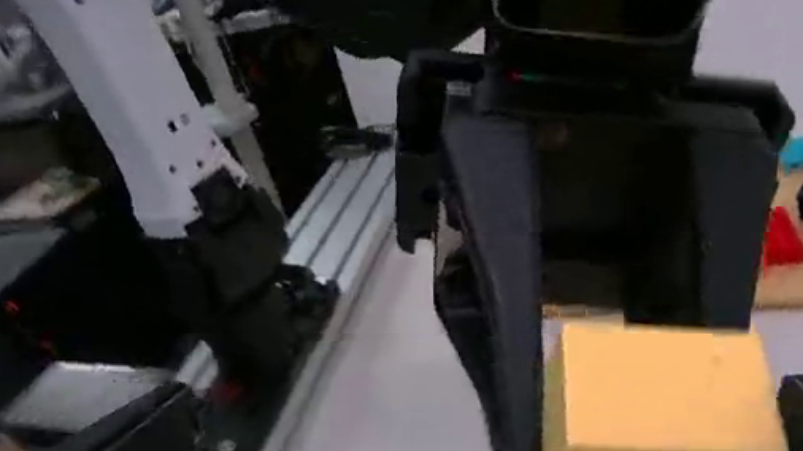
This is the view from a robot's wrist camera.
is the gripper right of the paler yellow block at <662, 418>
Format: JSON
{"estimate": false}
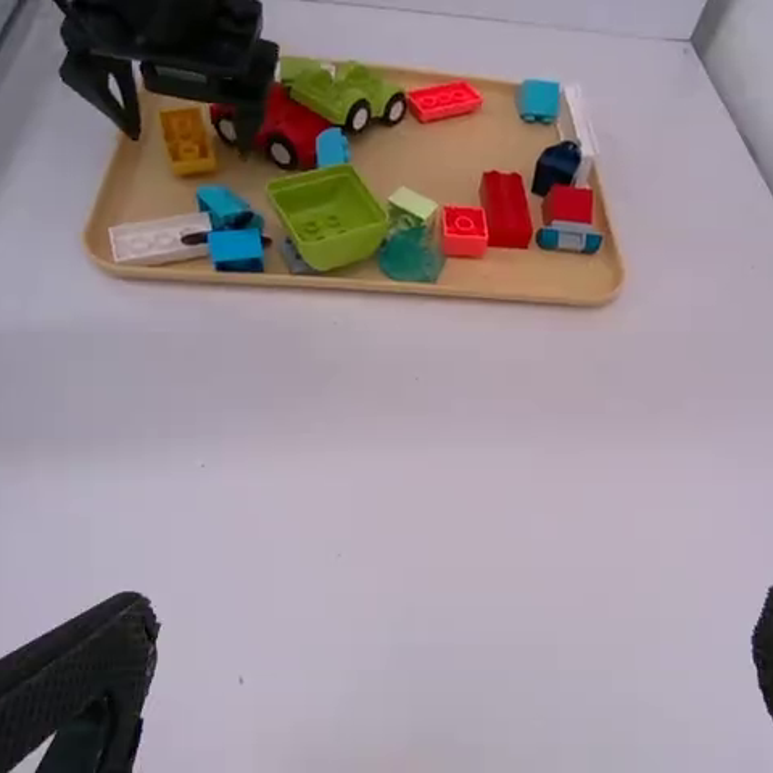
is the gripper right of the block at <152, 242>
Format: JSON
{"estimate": true}
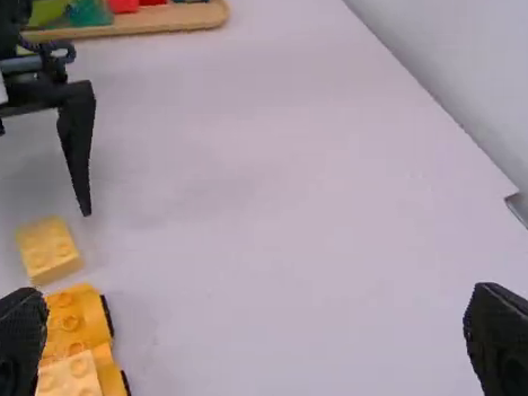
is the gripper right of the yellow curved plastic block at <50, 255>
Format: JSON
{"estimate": true}
